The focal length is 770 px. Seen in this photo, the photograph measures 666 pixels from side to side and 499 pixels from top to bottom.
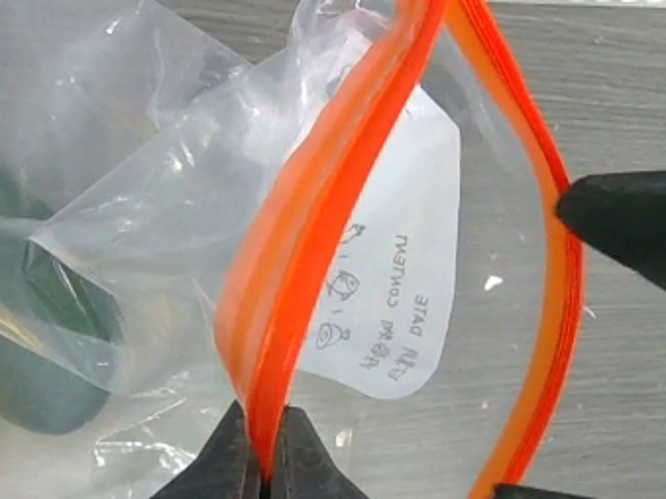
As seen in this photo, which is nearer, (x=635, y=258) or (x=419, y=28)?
(x=419, y=28)

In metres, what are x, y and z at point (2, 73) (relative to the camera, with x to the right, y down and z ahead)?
(-0.125, -0.066, 0.289)

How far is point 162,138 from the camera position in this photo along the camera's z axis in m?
0.31

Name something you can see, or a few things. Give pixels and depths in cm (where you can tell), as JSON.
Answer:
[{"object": "dark green fruit", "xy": [20, 348], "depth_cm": 27.6}, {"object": "zipper", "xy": [313, 230]}]

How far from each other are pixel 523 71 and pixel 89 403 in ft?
0.83

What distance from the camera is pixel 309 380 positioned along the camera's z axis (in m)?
0.35

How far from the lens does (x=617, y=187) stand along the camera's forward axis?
0.556ft

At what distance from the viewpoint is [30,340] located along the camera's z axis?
280 millimetres

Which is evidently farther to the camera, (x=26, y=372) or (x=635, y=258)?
(x=26, y=372)

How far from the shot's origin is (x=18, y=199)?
11.60 inches

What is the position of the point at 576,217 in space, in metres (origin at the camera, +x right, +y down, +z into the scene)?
(0.054, -0.007, 0.178)

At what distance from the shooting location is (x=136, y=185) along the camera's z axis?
301 millimetres

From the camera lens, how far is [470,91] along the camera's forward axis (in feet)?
1.22

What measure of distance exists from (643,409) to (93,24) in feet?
1.15

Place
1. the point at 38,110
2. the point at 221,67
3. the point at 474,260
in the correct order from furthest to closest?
the point at 474,260, the point at 221,67, the point at 38,110

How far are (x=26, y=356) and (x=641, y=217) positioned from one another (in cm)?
21.3

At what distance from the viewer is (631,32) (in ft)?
1.34

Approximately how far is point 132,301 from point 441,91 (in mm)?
171
